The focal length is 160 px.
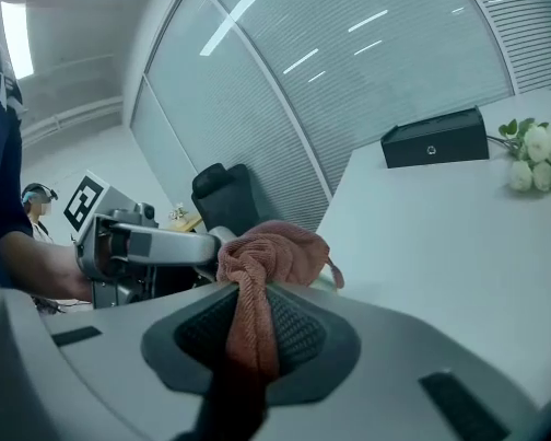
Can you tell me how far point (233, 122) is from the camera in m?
0.971

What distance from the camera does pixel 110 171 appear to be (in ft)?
5.310

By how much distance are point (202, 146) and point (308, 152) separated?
914mm

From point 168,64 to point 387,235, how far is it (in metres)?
1.795

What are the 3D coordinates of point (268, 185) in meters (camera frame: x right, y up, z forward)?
(-0.048, 0.249, 1.162)

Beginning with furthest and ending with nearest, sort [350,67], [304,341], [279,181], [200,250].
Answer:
[279,181]
[350,67]
[200,250]
[304,341]

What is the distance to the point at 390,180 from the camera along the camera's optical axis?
34.0 cm

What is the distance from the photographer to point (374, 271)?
0.621 feet

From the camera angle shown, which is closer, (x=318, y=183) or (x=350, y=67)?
(x=350, y=67)

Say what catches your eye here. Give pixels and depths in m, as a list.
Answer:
- cloth (273, 250): 0.119 m

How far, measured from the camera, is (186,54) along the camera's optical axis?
29.70 inches

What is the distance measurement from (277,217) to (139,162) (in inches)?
89.21

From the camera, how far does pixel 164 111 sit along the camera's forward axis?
3.903 ft

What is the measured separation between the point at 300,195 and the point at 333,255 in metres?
0.873

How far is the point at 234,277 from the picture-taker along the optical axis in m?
0.104

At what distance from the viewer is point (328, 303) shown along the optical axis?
8.0cm

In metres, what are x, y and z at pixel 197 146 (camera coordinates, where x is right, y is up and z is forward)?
(-0.679, 0.650, 1.256)

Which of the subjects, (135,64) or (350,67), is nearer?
(350,67)
